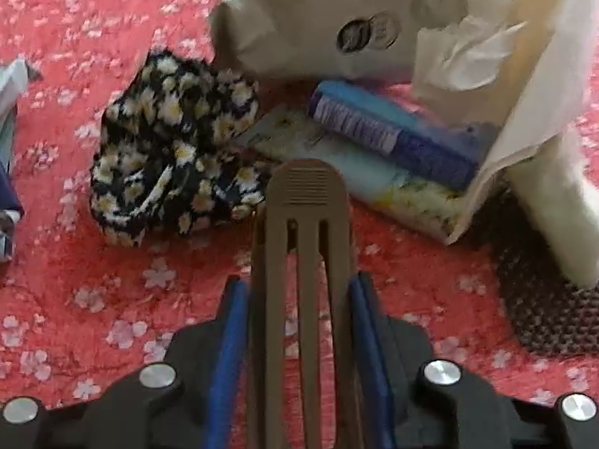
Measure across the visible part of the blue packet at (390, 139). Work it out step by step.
Real size: about 2.2 cm
Edge pixels: (383, 157), (404, 108)
Apparent size = sqrt((404 - 383)^2 + (157 - 108)^2) = 53 px
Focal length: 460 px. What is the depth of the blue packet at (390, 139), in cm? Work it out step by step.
Depth = focal length * real size / apparent size = 460 * 2.2 / 53 = 19.1 cm
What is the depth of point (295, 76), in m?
0.186
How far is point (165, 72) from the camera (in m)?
0.153
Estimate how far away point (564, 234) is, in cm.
15.2
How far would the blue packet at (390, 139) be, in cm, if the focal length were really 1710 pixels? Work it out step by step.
Depth = focal length * real size / apparent size = 1710 * 2.2 / 53 = 71.0 cm
